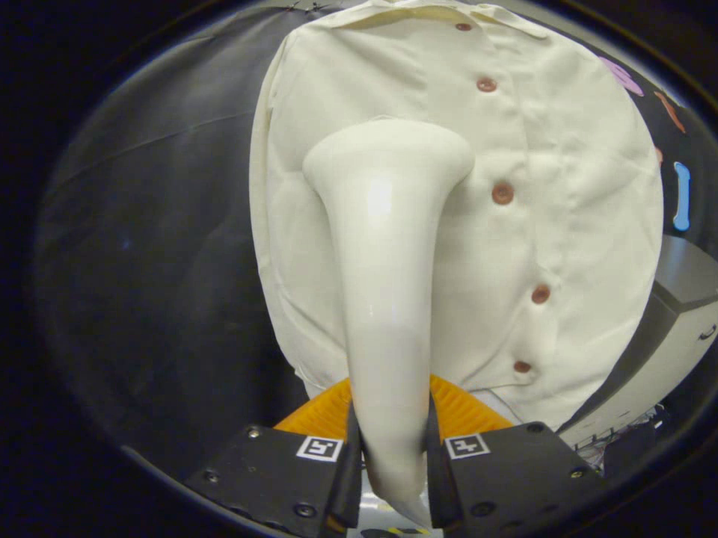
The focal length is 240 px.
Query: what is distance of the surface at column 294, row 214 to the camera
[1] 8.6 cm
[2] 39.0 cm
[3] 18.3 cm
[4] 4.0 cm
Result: [3] 18.3 cm
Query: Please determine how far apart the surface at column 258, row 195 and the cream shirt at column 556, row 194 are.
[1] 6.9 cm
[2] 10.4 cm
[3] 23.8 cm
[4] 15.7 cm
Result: [3] 23.8 cm
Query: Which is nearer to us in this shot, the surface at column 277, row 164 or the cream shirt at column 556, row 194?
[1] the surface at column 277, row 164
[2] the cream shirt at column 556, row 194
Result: [2] the cream shirt at column 556, row 194
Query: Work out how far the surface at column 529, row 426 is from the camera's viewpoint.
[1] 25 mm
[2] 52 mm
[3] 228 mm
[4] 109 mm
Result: [2] 52 mm
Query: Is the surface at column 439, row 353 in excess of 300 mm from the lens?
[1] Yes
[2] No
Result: [2] No
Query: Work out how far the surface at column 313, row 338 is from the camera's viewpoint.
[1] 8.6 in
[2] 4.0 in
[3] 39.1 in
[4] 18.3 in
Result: [1] 8.6 in
